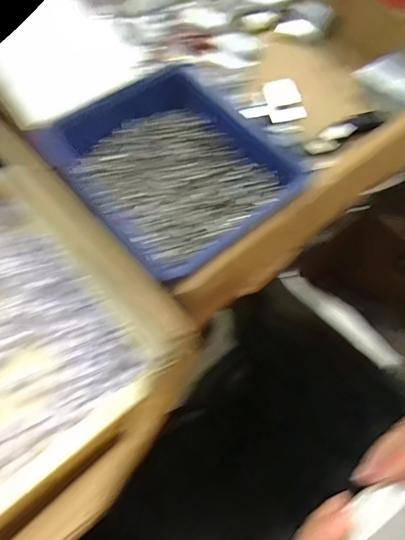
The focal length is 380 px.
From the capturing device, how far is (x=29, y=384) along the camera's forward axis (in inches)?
8.41

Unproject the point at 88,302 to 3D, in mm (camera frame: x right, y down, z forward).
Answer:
(-70, 20, 234)

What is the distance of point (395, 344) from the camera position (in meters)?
0.83

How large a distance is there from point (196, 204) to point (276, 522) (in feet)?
1.03

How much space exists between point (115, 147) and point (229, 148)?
0.08 meters

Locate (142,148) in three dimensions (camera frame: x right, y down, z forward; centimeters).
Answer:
(-4.3, -8.8, 27.4)

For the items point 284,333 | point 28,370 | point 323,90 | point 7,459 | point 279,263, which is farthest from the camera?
point 284,333

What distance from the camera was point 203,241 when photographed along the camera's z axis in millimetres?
237

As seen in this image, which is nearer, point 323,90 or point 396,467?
point 396,467

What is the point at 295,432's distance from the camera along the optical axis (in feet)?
1.37

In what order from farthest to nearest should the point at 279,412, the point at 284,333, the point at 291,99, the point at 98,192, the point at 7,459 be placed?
the point at 284,333 → the point at 279,412 → the point at 291,99 → the point at 98,192 → the point at 7,459

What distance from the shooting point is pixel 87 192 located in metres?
0.25

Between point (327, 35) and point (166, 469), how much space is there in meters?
0.50

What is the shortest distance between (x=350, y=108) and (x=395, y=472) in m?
0.31

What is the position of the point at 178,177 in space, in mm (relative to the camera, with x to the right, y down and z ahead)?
(-17, -66, 270)

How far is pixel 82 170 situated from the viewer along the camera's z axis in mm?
254

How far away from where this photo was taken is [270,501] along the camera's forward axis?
1.222 feet

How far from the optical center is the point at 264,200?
252mm

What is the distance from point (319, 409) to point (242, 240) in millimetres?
288

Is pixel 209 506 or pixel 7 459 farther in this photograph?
pixel 209 506

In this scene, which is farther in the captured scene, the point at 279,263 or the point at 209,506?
the point at 209,506

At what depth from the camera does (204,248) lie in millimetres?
232

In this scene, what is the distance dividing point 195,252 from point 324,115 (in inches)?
9.71
